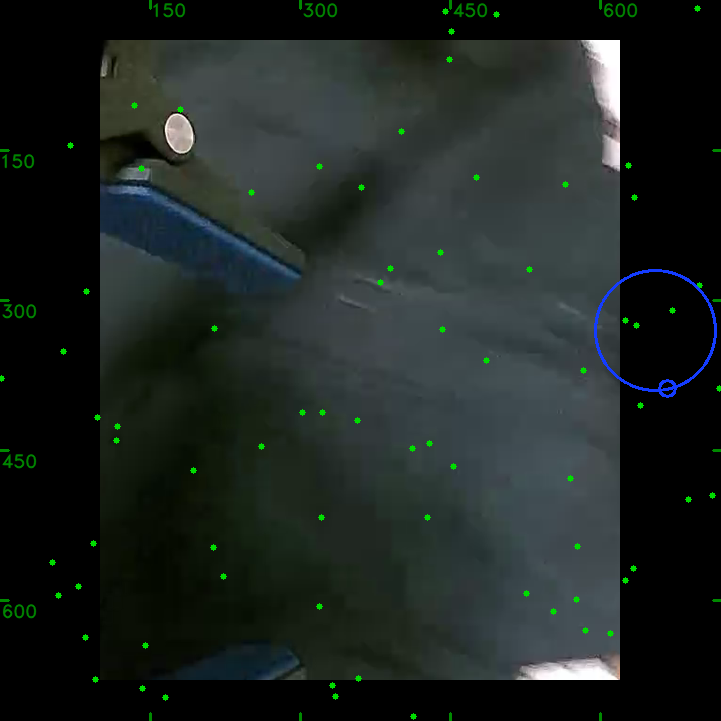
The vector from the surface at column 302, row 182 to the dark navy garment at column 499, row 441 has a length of 14.5 centimeters.
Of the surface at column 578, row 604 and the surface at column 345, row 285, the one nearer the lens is the surface at column 578, row 604.
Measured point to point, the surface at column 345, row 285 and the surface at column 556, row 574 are 15.0 centimeters apart.
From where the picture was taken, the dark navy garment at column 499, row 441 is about 23.7 centimeters away.
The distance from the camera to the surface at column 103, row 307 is 17.8 centimeters.
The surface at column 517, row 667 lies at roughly 20.5 centimeters from the camera.
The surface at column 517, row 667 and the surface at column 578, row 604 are 3.9 centimeters apart.
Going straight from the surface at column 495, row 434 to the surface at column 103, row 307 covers 16.2 centimeters.
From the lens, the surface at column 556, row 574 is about 20.3 centimeters away.
